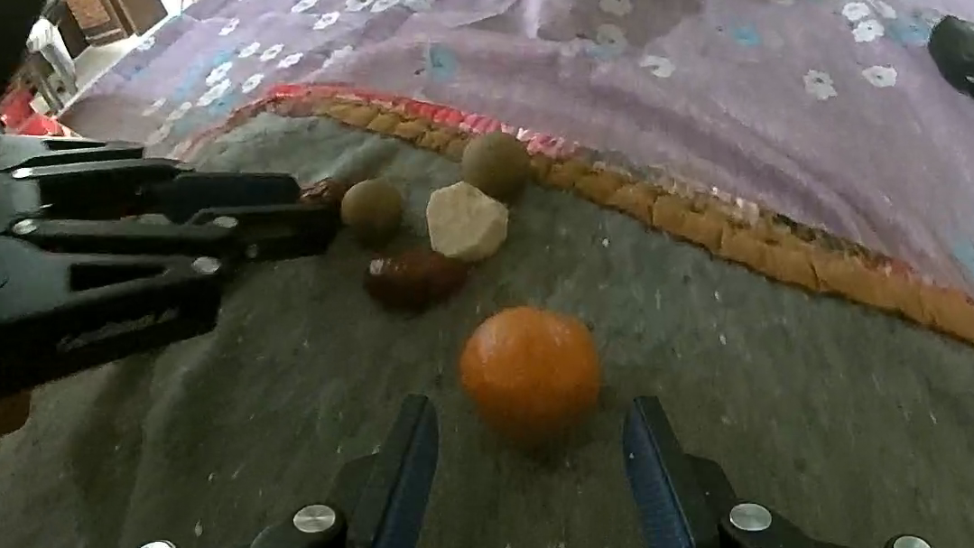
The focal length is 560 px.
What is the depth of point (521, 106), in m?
0.224
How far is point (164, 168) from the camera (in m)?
0.163
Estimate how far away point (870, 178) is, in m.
0.178
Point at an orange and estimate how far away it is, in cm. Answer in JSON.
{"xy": [528, 365], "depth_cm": 12.4}
